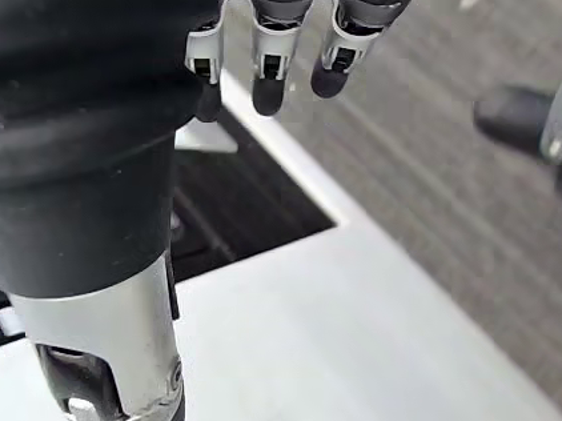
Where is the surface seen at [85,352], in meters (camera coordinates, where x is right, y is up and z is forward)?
(-0.031, -0.023, 0.061)

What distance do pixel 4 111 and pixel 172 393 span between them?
0.193ft

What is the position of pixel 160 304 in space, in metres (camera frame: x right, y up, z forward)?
(-0.021, -0.016, 0.068)

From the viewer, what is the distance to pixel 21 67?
0.042 metres

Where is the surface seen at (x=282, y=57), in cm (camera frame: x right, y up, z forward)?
(0.0, 6.0, 15.8)

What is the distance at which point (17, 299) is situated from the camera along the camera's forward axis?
0.058 m

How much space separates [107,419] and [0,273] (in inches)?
1.24

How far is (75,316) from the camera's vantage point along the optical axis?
5.9cm

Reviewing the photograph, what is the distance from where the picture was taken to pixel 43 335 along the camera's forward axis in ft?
0.198

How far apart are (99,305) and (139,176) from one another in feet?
0.069

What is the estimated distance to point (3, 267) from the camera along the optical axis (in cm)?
5.5

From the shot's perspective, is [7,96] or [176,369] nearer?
[7,96]

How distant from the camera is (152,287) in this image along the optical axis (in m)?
0.065

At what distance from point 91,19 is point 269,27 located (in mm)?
102

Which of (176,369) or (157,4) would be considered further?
(176,369)

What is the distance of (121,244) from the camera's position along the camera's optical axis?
58 mm

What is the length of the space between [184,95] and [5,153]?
0.98 inches

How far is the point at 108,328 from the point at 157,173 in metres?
0.026

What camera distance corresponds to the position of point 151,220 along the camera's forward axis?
6.1 cm

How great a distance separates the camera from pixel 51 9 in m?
0.041
